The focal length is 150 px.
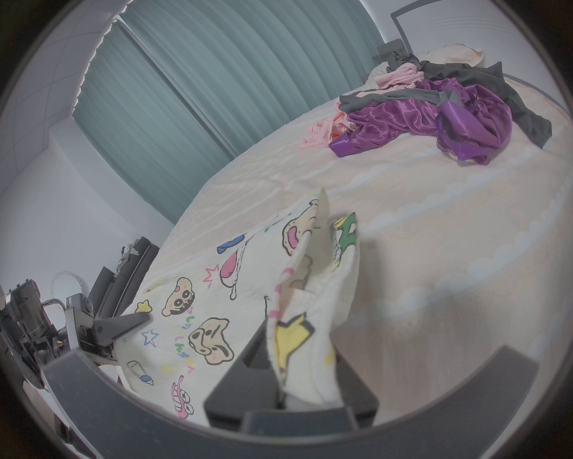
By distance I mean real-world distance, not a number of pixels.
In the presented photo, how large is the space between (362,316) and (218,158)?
1807mm

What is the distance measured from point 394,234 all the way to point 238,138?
5.233 ft

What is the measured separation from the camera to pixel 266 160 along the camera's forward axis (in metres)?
0.512

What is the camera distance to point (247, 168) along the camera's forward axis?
0.617m

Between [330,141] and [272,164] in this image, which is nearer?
[330,141]

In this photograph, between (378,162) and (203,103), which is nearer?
(378,162)

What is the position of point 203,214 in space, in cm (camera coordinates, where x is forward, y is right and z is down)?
(54.4, -31.3, -6.0)

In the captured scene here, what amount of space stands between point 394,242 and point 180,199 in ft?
7.883

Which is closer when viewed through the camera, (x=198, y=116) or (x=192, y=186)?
(x=198, y=116)

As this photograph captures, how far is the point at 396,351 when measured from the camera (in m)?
0.069

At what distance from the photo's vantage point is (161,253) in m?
0.661

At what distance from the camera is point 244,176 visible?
53.6 centimetres

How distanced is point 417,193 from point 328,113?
0.609 metres

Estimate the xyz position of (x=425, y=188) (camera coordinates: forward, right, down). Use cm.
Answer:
(12.2, 14.2, -4.2)

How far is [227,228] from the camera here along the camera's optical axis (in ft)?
1.068

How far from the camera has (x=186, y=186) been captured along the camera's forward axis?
1.745 metres

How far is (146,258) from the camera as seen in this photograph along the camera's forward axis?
1599 millimetres

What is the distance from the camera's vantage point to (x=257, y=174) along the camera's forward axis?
453 mm

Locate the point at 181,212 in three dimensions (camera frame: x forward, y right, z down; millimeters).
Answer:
(2041, -1578, -254)

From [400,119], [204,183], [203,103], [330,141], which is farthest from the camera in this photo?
[204,183]

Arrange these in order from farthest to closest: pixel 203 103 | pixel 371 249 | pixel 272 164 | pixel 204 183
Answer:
pixel 204 183 > pixel 203 103 > pixel 272 164 > pixel 371 249

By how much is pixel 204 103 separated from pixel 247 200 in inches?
56.57

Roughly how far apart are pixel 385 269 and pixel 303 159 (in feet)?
0.972
